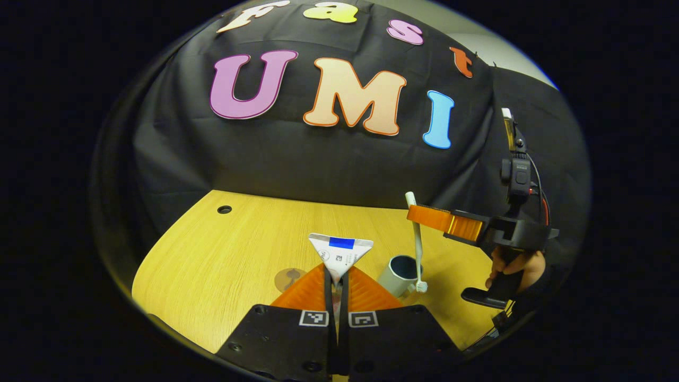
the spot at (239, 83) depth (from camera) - 38 cm
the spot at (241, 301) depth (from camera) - 24 cm
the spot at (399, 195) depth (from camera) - 77 cm
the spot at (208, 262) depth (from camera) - 29 cm
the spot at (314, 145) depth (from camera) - 58 cm
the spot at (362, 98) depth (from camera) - 51 cm
